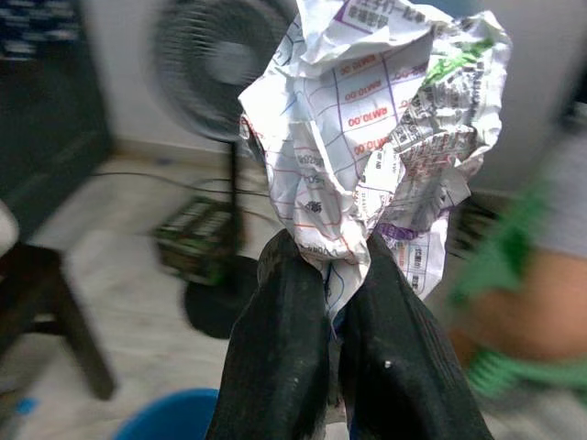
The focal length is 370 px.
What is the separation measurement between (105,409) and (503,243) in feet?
3.30

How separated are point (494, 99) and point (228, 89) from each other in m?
0.56

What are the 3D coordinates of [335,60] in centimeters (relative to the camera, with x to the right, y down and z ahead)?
(0.8, -2.8, 6.6)

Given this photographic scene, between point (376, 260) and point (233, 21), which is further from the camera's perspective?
point (233, 21)

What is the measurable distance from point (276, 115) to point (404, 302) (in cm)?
4.2

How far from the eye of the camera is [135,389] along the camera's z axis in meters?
0.84

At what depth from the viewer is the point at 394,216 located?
97 mm

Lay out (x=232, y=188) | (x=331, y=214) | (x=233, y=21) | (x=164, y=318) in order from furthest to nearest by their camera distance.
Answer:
(x=164, y=318) > (x=232, y=188) > (x=233, y=21) > (x=331, y=214)

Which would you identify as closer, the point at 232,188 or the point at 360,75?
the point at 360,75

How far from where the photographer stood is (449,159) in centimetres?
8.2

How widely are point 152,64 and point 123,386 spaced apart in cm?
70.4

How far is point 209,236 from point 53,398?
1.632 ft

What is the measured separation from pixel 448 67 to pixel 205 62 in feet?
1.83

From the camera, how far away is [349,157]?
0.06 meters

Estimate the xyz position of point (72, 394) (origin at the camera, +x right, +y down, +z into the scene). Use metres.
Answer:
(-0.490, 0.396, 0.832)

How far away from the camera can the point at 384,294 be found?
63mm

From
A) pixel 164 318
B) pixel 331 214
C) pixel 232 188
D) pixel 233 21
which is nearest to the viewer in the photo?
pixel 331 214

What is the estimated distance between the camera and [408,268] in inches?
4.24

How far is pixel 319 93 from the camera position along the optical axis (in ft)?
0.22

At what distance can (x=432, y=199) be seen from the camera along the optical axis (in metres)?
0.09

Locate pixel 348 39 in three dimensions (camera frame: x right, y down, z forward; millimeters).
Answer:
(10, -31, 65)

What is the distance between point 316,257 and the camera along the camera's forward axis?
6.6cm

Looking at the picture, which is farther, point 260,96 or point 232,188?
point 232,188
